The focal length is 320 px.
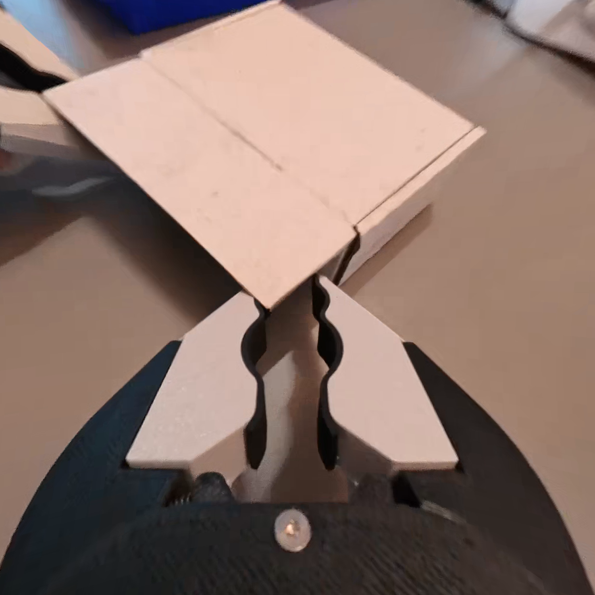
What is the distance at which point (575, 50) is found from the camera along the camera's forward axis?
328 millimetres

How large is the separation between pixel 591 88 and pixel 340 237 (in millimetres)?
355

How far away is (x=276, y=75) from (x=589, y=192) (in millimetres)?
243

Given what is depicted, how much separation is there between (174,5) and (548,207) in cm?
32.7

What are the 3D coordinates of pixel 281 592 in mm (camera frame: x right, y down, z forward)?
(-2, 40, 42)

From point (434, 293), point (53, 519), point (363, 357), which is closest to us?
point (53, 519)

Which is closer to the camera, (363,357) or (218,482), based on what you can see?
(218,482)

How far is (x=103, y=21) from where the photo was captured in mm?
268

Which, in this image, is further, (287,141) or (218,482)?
(287,141)

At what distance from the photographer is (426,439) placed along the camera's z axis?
0.220 feet

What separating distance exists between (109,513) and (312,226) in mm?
110

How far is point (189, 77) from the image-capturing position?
0.543 feet

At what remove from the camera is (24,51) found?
0.15 metres

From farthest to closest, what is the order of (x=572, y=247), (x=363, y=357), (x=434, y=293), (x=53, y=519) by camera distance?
(x=572, y=247)
(x=434, y=293)
(x=363, y=357)
(x=53, y=519)

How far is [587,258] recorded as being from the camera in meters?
0.21

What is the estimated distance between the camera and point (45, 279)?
0.17 m

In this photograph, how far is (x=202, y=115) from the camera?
15.4 centimetres

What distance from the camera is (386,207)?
0.465ft

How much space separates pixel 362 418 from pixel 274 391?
9.0cm

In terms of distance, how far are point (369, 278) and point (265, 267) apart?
8.7 centimetres

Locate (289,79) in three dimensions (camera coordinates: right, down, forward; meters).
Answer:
(-0.004, -0.115, 0.173)

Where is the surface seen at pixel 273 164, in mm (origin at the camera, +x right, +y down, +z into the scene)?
(-11, -59, 145)

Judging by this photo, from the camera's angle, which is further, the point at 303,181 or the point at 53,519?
the point at 303,181
